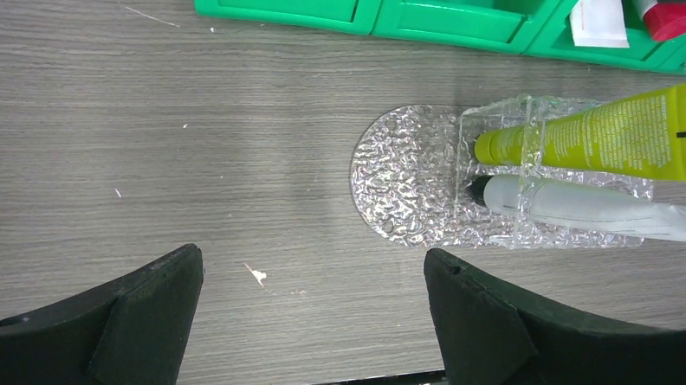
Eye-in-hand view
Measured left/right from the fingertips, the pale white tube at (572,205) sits 15.2 cm to the right.
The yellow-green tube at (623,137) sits 19.5 cm from the camera.
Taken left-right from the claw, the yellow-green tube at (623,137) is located 16.3 cm to the right.
